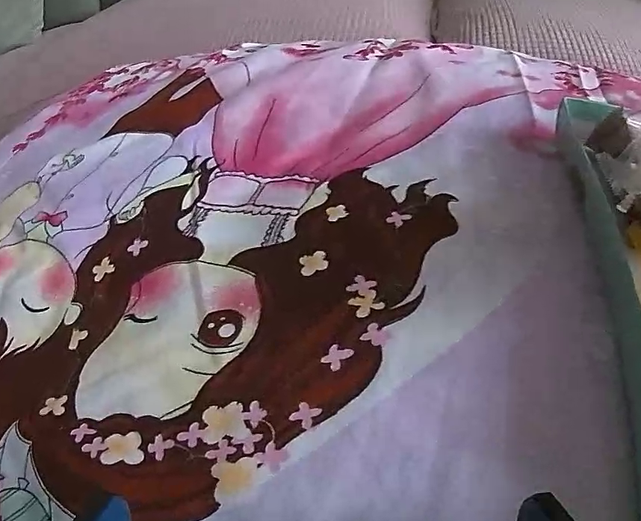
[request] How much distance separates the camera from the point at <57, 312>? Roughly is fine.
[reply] 20 centimeters
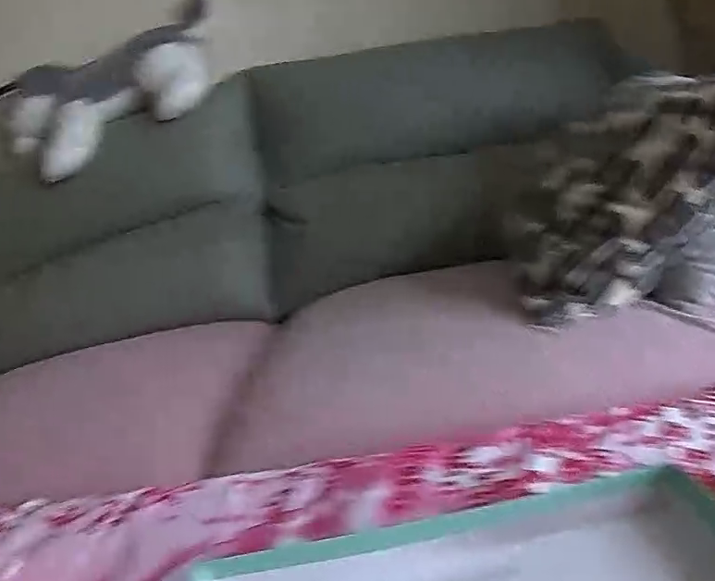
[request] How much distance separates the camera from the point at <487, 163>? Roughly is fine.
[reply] 102 centimeters
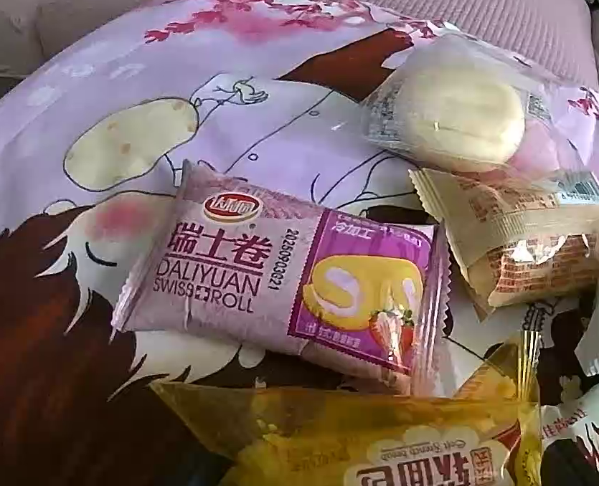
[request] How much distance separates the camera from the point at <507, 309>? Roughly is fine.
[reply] 16 centimeters
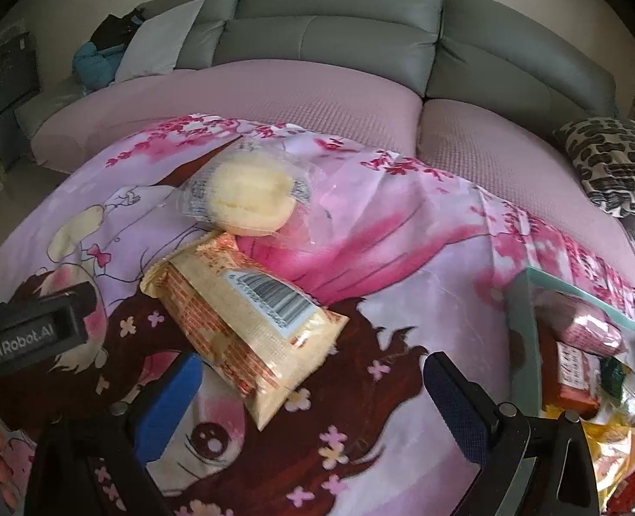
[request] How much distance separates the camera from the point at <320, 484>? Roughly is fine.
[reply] 9 centimeters
